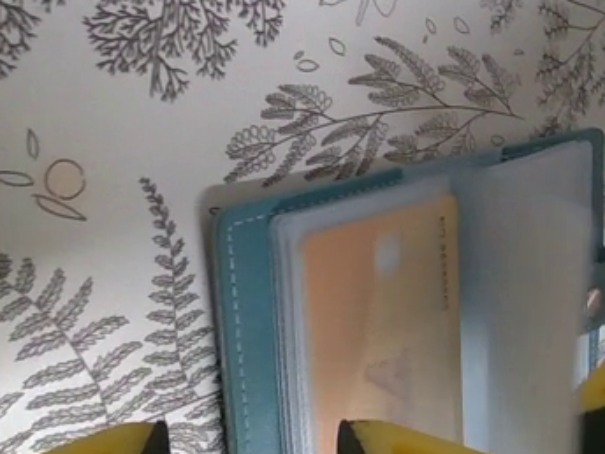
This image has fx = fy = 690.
(1) Between the orange card at (x=377, y=324) and the point at (x=491, y=64), which is nearer the lens?
Solution: Going with the orange card at (x=377, y=324).
(2) Quick check: how far is the point at (x=533, y=183) from the orange card at (x=377, y=324)? (in mm) A rough figure will do.
Solution: Straight line: 69 mm.
(3) Estimate, in the real 3D scene, the distance from the point at (x=350, y=7) to the point at (x=294, y=37). (in mm) A rough figure will do.
Solution: Close to 19 mm.
